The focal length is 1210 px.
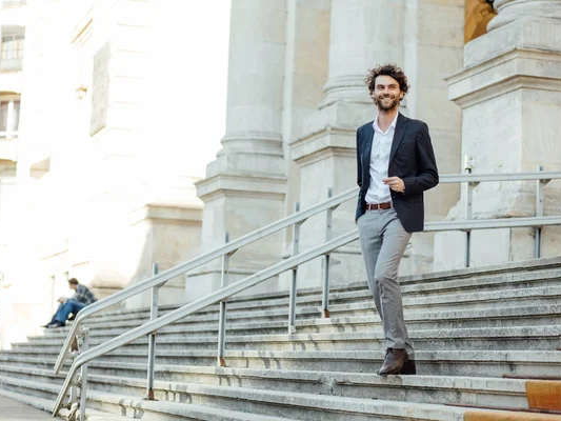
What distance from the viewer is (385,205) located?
22.4ft

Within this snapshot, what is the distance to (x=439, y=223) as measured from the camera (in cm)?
1028

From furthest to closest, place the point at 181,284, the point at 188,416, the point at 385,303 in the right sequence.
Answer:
the point at 181,284, the point at 188,416, the point at 385,303

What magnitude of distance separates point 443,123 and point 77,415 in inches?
274

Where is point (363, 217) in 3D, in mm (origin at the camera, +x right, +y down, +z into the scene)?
(476, 39, 6930)

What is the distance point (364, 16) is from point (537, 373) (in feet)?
32.4

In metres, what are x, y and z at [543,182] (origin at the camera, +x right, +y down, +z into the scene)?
(2.21, -0.23, 10.16)

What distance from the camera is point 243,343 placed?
33.5ft

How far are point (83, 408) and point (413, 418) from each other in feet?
13.7

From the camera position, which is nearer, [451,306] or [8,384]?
[451,306]

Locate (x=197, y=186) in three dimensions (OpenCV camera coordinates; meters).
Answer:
(-1.34, -0.38, 19.61)

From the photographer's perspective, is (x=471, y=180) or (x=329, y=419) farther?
(x=471, y=180)

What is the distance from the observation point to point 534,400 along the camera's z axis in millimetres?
5673

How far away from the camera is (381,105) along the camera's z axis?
6843 mm

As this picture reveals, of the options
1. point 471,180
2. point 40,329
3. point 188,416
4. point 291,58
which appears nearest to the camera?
point 188,416

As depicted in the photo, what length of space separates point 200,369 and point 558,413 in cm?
445

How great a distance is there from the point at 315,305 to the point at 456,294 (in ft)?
8.34

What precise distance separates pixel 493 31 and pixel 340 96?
4.28 metres

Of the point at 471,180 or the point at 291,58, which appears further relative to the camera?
the point at 291,58

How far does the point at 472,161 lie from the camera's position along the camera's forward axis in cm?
1134

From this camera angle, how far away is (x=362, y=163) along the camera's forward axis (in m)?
7.00

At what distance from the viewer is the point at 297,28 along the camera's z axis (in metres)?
18.7

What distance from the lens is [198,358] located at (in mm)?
10773
